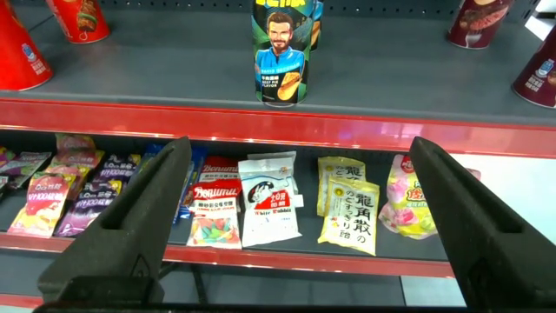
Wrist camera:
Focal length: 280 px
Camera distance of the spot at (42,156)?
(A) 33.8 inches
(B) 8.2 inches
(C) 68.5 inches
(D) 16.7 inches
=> A
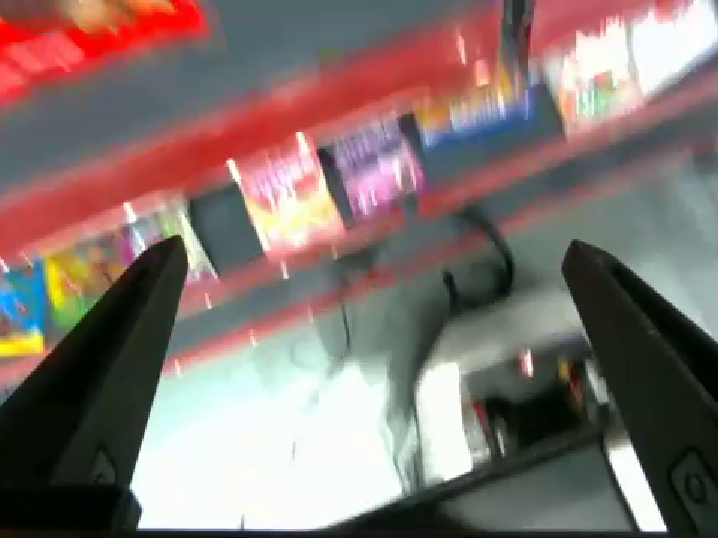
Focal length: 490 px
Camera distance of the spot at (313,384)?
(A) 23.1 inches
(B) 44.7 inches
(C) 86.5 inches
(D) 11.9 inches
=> B
